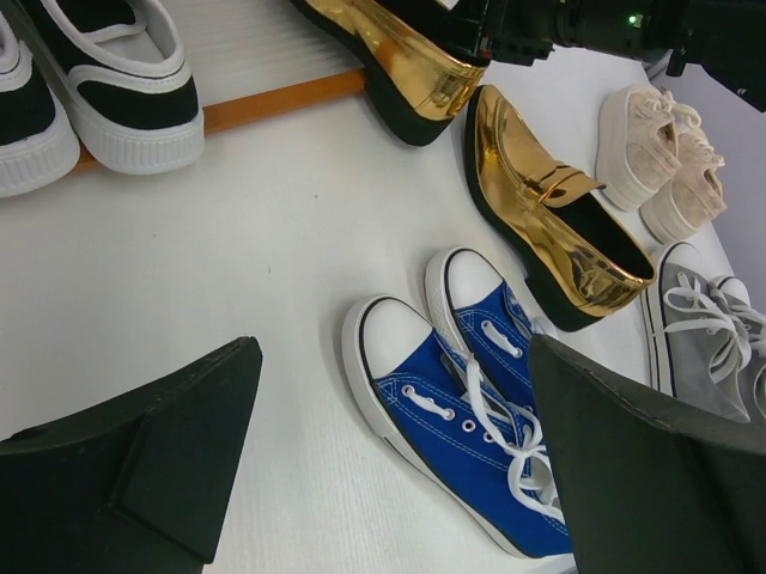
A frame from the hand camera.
- Which edge should a side-to-side scan start from, left or right, if the loafer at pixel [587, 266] is meant to come ahead of the ribbed white sole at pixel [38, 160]?
= right
- If this photo were flipped top-to-bottom, which side of the loafer would the ribbed white sole be on: right or left?
= left
- If this photo were rotated 180 degrees, which would then sit nearer the top edge, the loafer or the ribbed white sole?
= the loafer
- With fake shallow focus locked on the nearest part of the scene, which of the loafer or the ribbed white sole would look softer?
= the loafer
